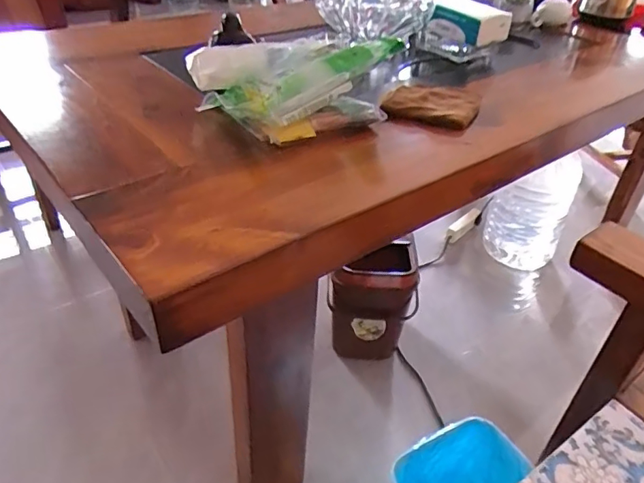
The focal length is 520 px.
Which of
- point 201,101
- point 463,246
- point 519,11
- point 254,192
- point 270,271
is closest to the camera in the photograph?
point 270,271

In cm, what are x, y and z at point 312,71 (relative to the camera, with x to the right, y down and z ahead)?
(-1.2, -21.7, 65.9)

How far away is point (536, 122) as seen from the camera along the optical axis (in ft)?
2.389

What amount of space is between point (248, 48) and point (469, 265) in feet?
4.512

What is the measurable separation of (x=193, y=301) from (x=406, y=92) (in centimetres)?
50.0

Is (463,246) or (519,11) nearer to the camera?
(519,11)

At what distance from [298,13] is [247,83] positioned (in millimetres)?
577

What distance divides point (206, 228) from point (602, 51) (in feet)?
4.082

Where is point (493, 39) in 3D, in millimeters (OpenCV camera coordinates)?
(335, -396, 1001)

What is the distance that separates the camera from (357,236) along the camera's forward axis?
54.9 cm

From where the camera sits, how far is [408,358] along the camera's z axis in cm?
129.9

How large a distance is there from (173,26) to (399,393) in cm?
97.3

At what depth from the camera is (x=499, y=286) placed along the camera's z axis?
166.1 centimetres

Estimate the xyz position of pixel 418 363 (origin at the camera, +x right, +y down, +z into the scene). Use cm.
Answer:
(24.3, 30.8, 129.4)

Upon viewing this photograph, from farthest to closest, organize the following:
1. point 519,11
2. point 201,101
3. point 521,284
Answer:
1. point 521,284
2. point 519,11
3. point 201,101

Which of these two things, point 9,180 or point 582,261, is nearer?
point 582,261

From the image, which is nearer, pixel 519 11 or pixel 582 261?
pixel 582 261

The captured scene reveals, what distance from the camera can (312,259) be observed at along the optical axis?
0.520 meters

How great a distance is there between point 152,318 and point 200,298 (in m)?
0.042

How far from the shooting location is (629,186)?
153.9 cm

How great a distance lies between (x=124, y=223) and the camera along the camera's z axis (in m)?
0.516

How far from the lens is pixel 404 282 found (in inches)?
44.54

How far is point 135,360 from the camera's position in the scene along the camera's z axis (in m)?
1.301
